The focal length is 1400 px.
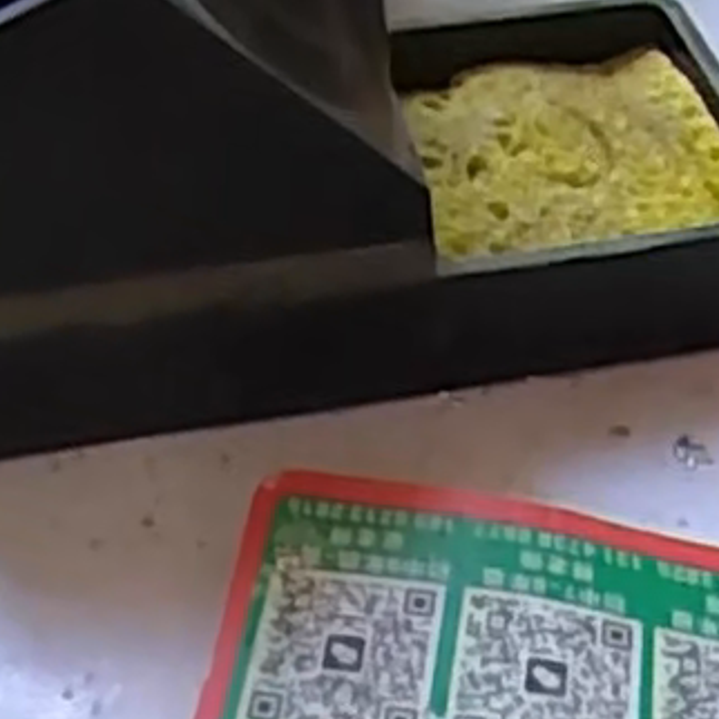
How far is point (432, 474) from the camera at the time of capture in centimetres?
21.5

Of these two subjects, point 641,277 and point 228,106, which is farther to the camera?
point 641,277

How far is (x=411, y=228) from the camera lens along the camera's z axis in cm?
20.9

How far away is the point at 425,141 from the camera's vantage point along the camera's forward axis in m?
0.24

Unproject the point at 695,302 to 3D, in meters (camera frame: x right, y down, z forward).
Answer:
(0.054, -0.009, 0.224)

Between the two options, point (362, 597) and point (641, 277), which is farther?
point (641, 277)

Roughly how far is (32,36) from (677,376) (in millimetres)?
114

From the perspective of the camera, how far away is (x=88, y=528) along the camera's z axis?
206 mm

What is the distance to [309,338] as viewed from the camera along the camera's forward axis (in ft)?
0.70

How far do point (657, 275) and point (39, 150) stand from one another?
95mm

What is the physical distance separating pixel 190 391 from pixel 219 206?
1.23 inches

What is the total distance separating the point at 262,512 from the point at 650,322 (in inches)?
2.85

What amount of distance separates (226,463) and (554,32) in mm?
108

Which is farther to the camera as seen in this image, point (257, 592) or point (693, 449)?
point (693, 449)

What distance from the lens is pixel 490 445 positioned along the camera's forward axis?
0.716ft

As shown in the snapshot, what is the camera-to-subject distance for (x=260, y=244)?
0.21 metres

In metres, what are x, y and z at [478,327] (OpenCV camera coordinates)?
(0.019, -0.005, 0.218)

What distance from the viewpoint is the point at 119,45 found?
18.1cm

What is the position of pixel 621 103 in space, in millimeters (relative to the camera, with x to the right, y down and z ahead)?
(48, -46, 252)

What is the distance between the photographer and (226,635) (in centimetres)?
18.6

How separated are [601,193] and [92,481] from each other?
9.6cm
